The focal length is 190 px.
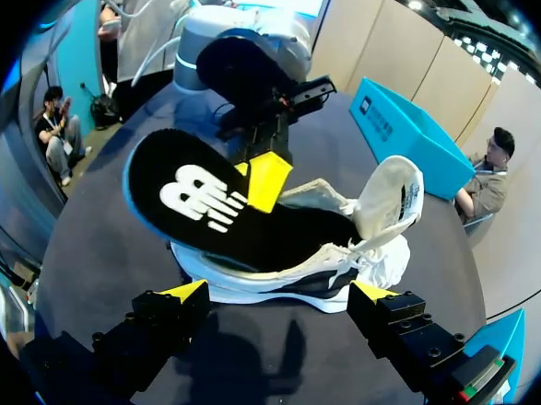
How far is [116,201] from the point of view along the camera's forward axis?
0.234 metres

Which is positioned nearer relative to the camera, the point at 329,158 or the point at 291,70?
the point at 291,70

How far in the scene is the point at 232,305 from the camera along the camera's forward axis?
0.620ft

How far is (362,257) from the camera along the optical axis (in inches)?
6.21

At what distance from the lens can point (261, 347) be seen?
0.539 ft

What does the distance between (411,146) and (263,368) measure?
44.3cm

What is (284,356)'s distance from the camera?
16.0cm

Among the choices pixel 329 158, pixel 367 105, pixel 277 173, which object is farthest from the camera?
pixel 367 105

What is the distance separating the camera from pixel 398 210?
0.404 feet

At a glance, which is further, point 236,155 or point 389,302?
point 236,155

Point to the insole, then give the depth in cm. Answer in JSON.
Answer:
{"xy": [206, 203], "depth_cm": 10.4}

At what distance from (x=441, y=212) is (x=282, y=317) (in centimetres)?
49.2

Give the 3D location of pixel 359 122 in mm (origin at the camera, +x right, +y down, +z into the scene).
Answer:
(270, -249, 516)

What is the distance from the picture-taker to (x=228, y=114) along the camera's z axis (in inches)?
7.57

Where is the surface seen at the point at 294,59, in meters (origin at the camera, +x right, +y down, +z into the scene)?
(0.025, -0.167, 0.179)

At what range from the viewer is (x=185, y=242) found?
0.295ft

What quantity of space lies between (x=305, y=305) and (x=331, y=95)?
0.749 m

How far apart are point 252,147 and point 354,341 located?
0.245 m
